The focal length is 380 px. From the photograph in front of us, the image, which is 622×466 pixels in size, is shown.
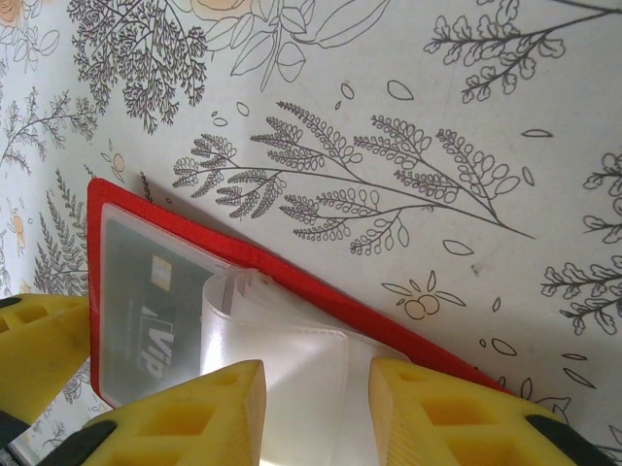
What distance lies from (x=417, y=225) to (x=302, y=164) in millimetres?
35

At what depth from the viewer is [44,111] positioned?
0.18 metres

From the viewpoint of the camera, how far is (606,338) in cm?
7.1

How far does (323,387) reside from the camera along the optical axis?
0.330 feet

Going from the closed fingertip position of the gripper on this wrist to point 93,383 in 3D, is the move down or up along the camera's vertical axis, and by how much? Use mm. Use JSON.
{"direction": "down", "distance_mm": 33}

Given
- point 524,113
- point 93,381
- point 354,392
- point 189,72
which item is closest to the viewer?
point 524,113

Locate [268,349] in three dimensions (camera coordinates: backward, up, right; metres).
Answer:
(-0.103, -0.032, -0.012)

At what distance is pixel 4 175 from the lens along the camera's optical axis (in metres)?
0.22

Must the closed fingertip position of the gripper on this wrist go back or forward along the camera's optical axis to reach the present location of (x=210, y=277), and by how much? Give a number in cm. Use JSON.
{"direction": "forward", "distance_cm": 2.3}

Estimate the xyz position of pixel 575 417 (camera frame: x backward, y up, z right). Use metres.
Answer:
(-0.076, -0.038, 0.053)

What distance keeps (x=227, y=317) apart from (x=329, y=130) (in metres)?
0.06

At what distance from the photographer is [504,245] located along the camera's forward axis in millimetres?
78

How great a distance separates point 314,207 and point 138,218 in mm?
65

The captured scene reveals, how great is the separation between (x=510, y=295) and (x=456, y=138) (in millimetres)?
35

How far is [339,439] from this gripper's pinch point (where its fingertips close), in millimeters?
24

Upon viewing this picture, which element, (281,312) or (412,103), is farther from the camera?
(281,312)

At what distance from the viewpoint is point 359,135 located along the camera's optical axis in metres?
0.09

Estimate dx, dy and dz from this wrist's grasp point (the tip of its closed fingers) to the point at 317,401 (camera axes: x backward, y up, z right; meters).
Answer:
(-0.009, -0.010, 0.000)

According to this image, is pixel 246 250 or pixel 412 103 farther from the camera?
pixel 246 250

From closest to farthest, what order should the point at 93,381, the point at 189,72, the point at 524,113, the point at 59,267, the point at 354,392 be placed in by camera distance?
the point at 524,113 < the point at 354,392 < the point at 189,72 < the point at 93,381 < the point at 59,267

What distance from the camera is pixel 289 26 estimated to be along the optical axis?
0.10m

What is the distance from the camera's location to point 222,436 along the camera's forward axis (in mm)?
60

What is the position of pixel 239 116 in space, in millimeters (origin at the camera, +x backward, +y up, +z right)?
(-111, 34, -22)

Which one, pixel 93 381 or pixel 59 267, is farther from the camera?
pixel 59 267

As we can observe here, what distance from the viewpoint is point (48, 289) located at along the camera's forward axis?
22.0 cm

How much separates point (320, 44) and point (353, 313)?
0.225ft
